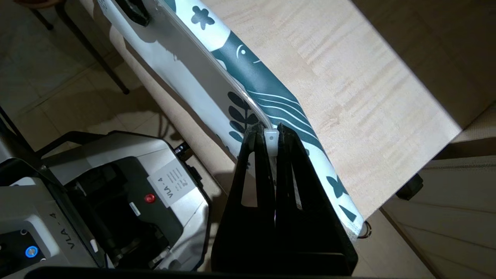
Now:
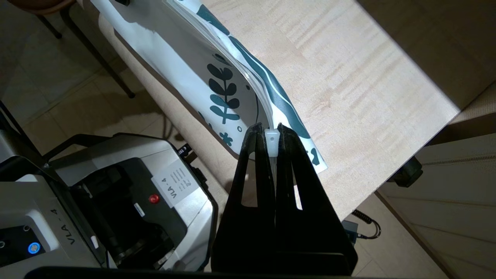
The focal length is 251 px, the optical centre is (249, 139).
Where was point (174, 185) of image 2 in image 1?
[170, 184]
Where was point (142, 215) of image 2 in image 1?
[138, 214]
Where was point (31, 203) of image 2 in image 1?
[30, 208]
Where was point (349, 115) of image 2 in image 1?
[357, 132]
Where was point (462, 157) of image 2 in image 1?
[453, 164]
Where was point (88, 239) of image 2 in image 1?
[87, 242]
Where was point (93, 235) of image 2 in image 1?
[92, 239]
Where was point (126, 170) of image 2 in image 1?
[122, 168]
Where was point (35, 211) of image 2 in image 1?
[34, 216]
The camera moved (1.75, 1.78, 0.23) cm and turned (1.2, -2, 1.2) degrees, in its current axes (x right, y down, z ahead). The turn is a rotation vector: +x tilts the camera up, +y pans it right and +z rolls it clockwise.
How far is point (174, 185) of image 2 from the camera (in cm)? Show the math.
In image 1: (170, 184)
Lens distortion: small
Without the rotation = (170, 184) rotated by (-1.2, 2, -1.2) degrees = (180, 191)
Parallax in x = 180 − 174 = 6 px, too small to triangulate
Depth by eye ≈ 72.2 cm
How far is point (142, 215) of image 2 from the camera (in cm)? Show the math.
In image 1: (138, 214)
Lens distortion: small
Without the rotation = (138, 214) rotated by (-1.2, 2, -1.2) degrees = (149, 221)
Parallax in x = 149 − 142 = 7 px, too small to triangulate
Depth by eye ≈ 70.8 cm
